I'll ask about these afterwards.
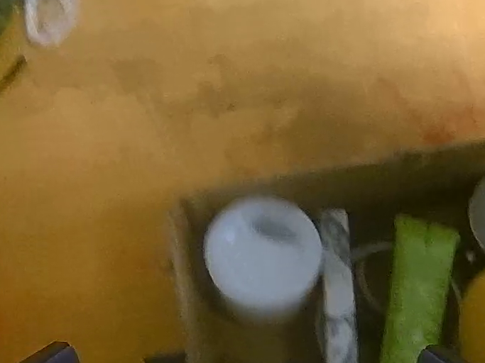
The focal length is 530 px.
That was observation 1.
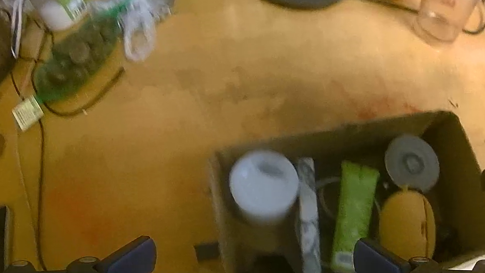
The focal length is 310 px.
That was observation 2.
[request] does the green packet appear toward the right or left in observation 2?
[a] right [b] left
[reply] a
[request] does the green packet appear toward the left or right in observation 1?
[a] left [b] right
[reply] b
